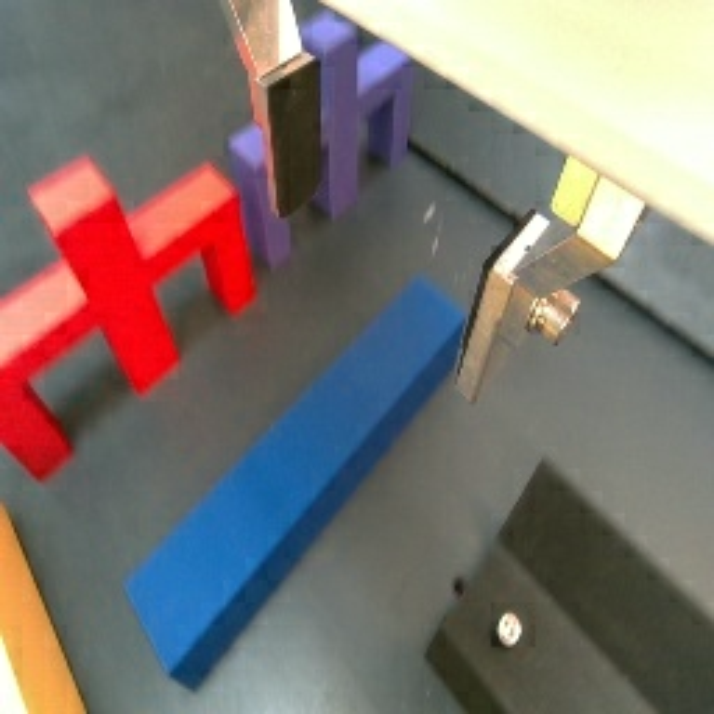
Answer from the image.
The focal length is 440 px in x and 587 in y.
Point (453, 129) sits 0.374 m from the camera.
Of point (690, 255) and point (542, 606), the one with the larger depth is point (690, 255).
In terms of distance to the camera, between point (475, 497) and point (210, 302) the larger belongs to point (210, 302).
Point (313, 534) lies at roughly 0.223 m from the camera.
